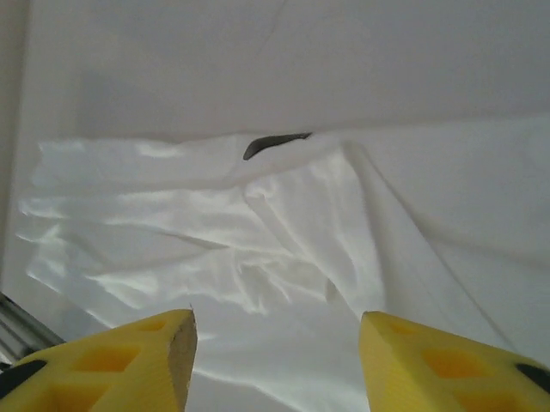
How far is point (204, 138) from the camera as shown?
0.295 m

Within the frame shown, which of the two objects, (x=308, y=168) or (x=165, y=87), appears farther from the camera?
(x=165, y=87)

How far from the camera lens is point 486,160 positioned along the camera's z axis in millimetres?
171

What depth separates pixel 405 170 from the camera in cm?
19.4

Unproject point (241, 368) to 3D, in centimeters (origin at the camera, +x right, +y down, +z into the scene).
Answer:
(-2.4, 12.4, 25.6)

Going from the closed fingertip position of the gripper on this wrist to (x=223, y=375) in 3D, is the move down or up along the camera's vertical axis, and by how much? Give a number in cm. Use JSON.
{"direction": "down", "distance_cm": 10.1}

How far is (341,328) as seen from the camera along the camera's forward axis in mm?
211

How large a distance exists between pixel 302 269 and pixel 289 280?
0.014 meters

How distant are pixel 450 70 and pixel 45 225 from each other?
0.537 meters

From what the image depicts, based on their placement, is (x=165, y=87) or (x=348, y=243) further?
(x=165, y=87)

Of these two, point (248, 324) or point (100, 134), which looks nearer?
point (248, 324)

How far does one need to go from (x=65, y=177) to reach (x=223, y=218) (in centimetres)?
30.9

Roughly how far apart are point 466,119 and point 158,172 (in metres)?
0.265

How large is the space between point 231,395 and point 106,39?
42.3 cm

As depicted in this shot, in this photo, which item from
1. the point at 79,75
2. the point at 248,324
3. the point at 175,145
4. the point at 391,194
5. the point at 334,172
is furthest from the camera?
the point at 79,75

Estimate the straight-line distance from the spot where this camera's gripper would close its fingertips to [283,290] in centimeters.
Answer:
14.6

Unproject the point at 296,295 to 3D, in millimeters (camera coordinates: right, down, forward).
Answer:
(16, 61, 231)

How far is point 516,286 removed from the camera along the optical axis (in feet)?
0.526

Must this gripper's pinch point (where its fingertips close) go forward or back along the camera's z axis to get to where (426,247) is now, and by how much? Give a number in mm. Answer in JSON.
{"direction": "forward", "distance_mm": 91}

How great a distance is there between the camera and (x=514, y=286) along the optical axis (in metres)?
0.161

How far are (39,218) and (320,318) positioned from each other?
483 millimetres

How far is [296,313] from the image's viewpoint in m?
0.230

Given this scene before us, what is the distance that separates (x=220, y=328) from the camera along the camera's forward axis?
271 mm

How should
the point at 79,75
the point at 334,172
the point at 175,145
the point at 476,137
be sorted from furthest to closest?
the point at 79,75
the point at 175,145
the point at 334,172
the point at 476,137

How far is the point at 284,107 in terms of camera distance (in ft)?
0.810

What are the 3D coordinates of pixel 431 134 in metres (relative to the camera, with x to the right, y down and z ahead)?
(0.088, -0.040, 0.187)

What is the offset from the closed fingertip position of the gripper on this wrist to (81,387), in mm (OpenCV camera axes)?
(-35, -1, -35)
